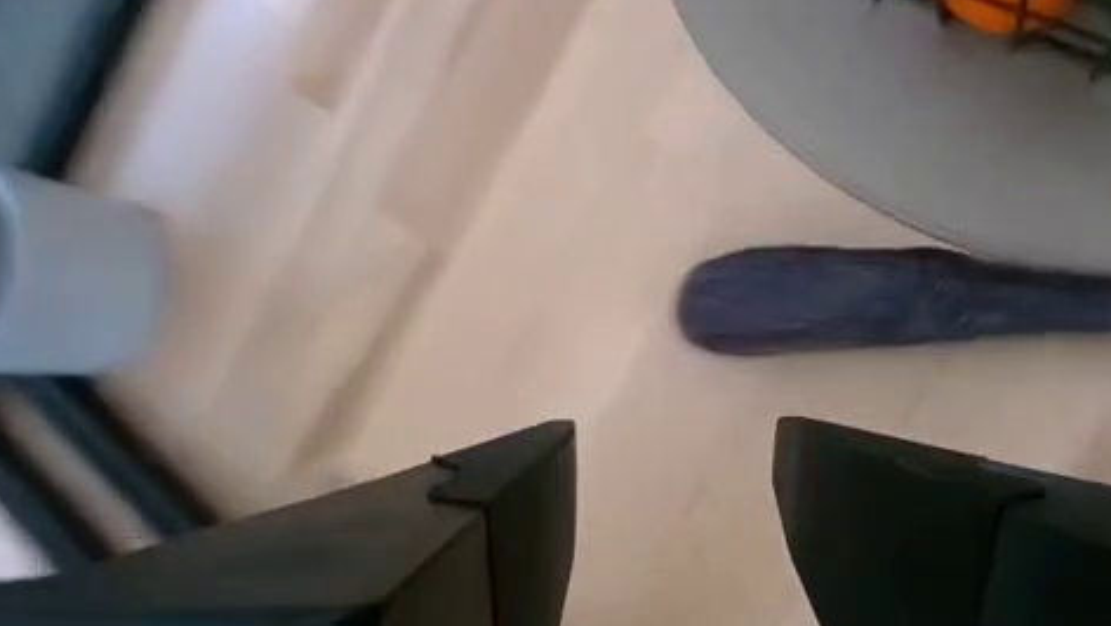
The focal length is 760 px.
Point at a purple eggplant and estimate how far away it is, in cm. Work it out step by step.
Location: (773, 300)
Endpoints: (963, 255), (963, 340)
Span in the image = 340 - 255 = 85 px
Real span: about 3.2 cm
Depth = focal length * real span / span in the image = 760 * 3.2 / 85 = 28.6 cm
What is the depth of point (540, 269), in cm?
37.4
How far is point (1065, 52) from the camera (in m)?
0.276
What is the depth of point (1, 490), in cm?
44.2
